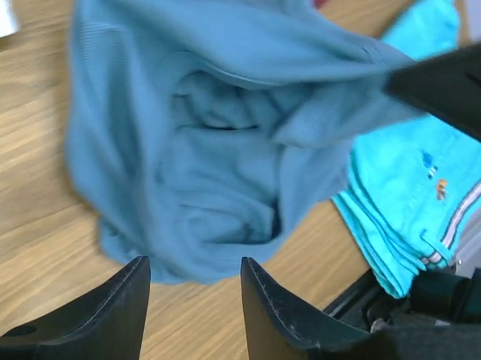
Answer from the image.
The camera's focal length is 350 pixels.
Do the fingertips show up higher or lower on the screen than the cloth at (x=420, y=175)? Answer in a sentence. The fingertips are lower in the picture.
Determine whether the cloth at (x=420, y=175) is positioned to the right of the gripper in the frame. Yes
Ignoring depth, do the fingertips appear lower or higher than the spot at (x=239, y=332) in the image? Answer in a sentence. The fingertips are higher in the image.
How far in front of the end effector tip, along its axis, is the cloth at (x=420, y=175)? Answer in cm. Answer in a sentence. Along the tool axis, the cloth at (x=420, y=175) sits beyond the tool tip by 23.9 cm.
